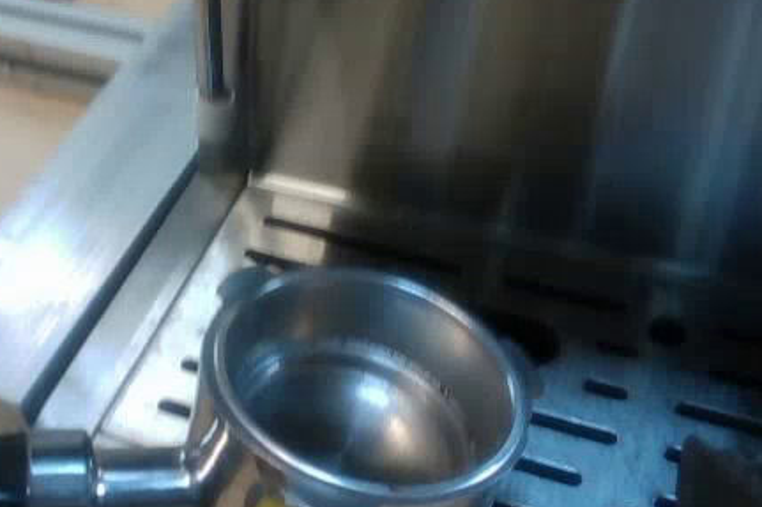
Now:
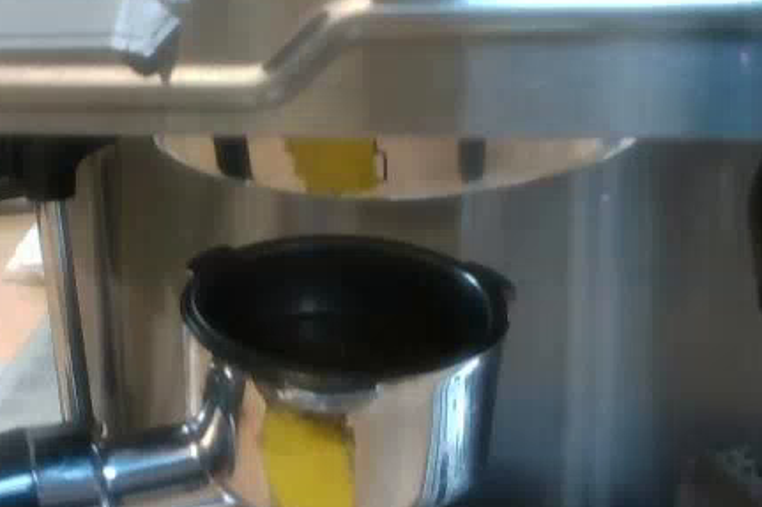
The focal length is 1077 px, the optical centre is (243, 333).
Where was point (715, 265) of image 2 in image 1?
out of view
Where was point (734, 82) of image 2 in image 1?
out of view
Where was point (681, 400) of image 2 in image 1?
out of view
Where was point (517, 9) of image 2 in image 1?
out of view
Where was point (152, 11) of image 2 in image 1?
out of view
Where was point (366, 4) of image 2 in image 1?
out of view
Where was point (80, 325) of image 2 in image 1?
out of view
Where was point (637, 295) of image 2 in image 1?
[741, 27]
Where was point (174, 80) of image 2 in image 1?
out of view
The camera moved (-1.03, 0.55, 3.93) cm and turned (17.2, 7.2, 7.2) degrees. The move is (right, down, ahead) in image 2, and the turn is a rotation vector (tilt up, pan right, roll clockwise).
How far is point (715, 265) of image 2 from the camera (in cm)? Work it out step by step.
In image 1: out of view, so can't triangulate
Depth ≈ 24.7 cm
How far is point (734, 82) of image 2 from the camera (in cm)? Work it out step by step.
In image 1: out of view, so can't triangulate
Depth ≈ 11.6 cm
